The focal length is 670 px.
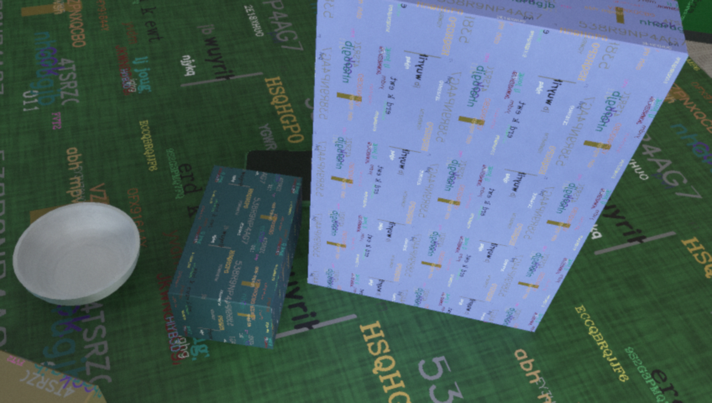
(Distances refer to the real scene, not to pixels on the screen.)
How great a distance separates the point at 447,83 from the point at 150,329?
1.020 feet

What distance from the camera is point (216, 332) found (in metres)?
0.52

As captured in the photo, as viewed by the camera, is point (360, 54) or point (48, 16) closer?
point (360, 54)

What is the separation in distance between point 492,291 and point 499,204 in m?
0.10

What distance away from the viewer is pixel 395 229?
490 millimetres

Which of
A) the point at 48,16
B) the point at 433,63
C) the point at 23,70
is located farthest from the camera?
the point at 48,16

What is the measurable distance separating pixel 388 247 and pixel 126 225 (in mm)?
225

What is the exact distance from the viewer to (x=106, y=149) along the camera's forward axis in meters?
0.65

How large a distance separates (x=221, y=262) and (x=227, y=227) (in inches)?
1.32

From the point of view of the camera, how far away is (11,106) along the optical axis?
0.68m

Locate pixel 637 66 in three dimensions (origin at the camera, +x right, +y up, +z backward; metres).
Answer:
(0.148, 0.071, -0.349)

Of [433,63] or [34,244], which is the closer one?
[433,63]

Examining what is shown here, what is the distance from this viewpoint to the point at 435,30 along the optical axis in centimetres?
35.7

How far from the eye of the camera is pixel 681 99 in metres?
0.77

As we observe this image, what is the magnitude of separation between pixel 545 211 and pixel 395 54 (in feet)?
0.51

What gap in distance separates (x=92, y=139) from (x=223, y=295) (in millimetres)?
273

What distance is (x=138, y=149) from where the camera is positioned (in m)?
0.65

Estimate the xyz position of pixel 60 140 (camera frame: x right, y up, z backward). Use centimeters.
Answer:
(-29.1, 6.0, -65.4)

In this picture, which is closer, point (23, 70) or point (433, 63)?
point (433, 63)

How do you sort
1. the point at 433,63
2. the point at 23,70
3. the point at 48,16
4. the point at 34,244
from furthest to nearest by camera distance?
1. the point at 48,16
2. the point at 23,70
3. the point at 34,244
4. the point at 433,63

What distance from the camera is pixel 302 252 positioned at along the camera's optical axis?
1.930 feet

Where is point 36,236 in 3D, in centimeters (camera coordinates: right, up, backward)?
(-26.3, -2.9, -54.7)

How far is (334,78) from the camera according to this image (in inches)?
15.58
